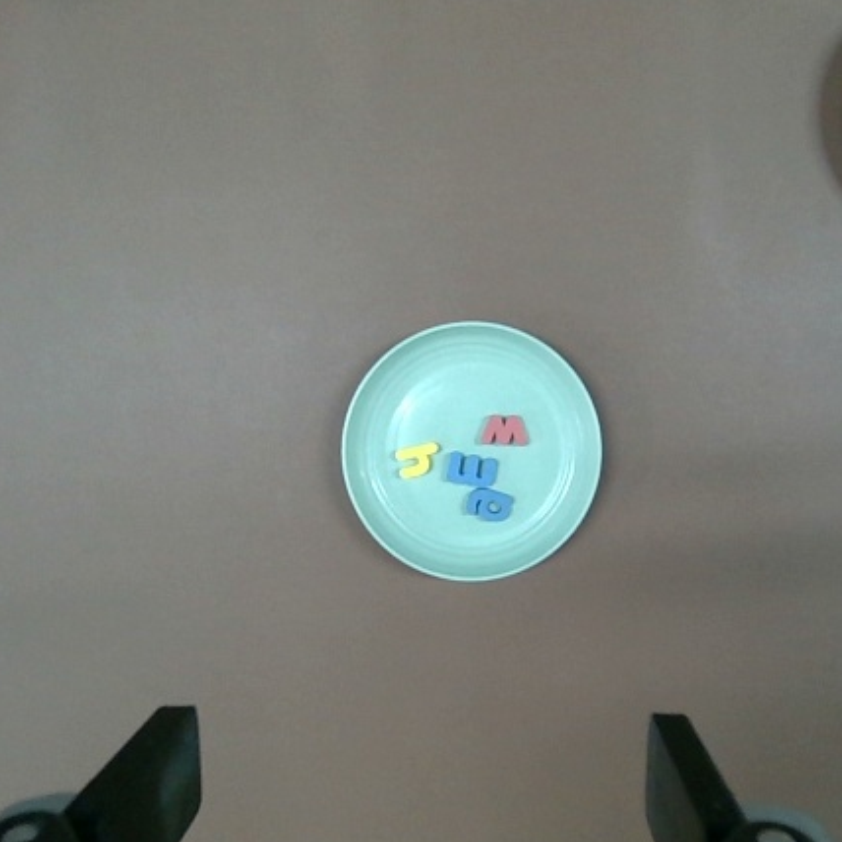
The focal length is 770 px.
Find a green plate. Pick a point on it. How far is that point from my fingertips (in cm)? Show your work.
Where the fingertips would meet: pixel (424, 751), depth ≈ 16.4 cm
Green plate: pixel (473, 390), depth ≈ 60.2 cm
Ahead = object depth - fingertip depth = 60.2 - 16.4 = 43.8 cm
Right of the fingertips ≈ 1.1 cm
Down from the fingertips ≈ -11.9 cm
Total distance = √(ahead² + right² + down²) = √(43.8² + 1.1² + (-11.9)²) = 45.4 cm
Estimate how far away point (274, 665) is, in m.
0.63
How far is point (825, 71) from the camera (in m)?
0.59
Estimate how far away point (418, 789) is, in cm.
63.6
